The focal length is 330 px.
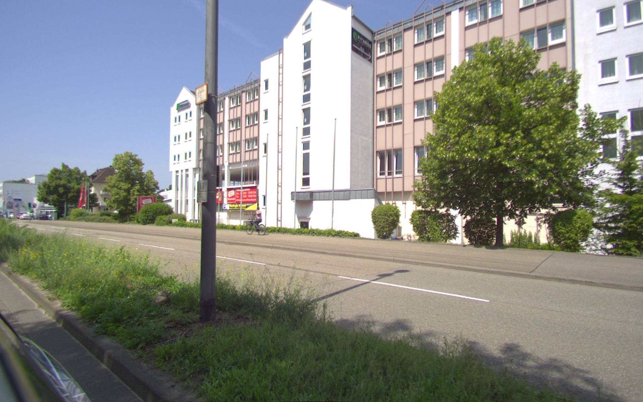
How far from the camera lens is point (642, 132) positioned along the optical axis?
58.0ft

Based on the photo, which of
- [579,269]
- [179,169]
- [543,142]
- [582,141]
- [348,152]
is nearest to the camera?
[579,269]

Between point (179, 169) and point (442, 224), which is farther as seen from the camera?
point (179, 169)

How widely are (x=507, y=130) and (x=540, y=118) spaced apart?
117 cm

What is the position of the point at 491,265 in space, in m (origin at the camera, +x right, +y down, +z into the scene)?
(5.21, 1.89, 9.96)

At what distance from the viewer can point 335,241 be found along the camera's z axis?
17361 mm

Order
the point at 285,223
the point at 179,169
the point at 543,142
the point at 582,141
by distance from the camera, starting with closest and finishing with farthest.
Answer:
the point at 582,141
the point at 543,142
the point at 285,223
the point at 179,169

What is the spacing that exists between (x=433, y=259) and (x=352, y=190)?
1465 centimetres

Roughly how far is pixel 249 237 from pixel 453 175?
11979mm

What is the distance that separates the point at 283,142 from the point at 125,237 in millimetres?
15189

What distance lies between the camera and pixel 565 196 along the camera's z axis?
531 inches

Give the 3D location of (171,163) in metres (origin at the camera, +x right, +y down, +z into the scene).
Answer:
(-22.53, -5.45, 51.83)

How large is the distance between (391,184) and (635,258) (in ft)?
56.2

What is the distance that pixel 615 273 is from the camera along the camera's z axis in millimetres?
8652

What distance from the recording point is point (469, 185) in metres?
15.4

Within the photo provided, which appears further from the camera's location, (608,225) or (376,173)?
(376,173)

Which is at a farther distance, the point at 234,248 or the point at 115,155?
the point at 115,155

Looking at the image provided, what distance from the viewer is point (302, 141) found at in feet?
96.3

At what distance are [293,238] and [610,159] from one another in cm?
1431

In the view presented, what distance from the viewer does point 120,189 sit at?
1638 inches

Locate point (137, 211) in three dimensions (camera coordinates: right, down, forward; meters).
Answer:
(-21.03, 1.31, 39.22)

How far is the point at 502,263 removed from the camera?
10284mm

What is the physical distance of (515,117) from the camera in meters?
12.7
